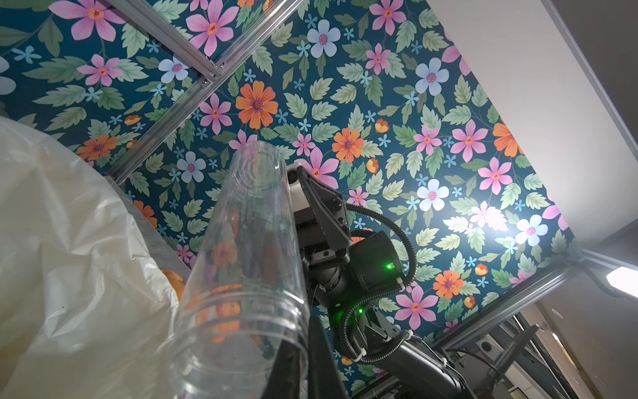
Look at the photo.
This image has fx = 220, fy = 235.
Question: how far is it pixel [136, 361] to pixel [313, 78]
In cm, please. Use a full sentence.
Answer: Between pixel [136, 361] and pixel [313, 78], the distance is 61.7 cm.

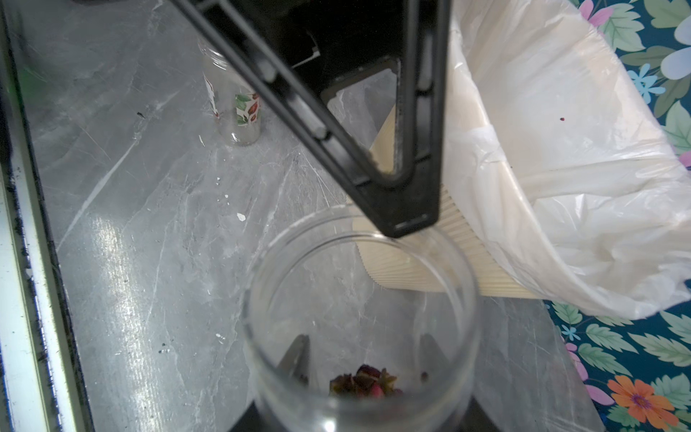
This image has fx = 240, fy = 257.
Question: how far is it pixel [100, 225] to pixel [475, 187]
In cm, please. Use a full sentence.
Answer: Between pixel [100, 225] and pixel [475, 187], the distance is 42.1 cm.

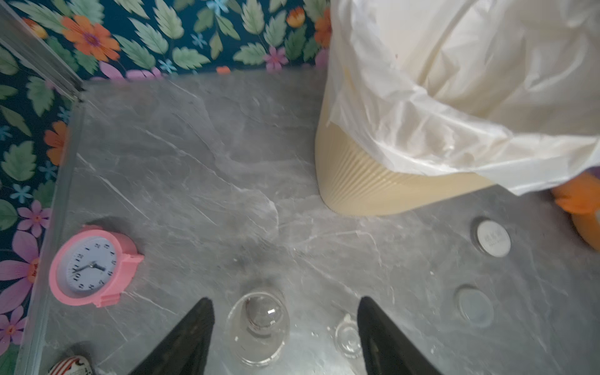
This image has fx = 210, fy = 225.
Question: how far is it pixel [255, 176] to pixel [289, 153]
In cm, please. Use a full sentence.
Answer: Between pixel [255, 176] and pixel [289, 153], the distance is 8.7 cm.

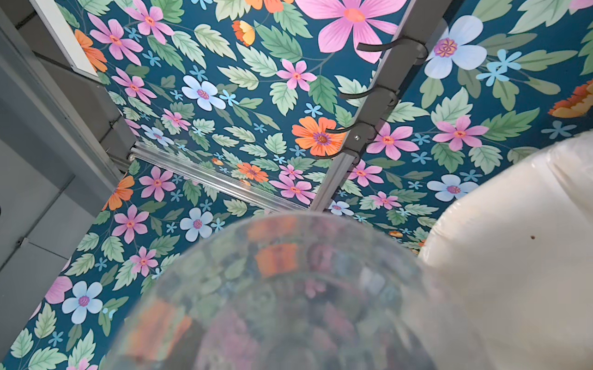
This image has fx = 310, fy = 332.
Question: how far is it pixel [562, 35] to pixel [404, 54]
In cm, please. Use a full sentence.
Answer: Between pixel [562, 35] and pixel [404, 54], the distance is 15.4 cm.

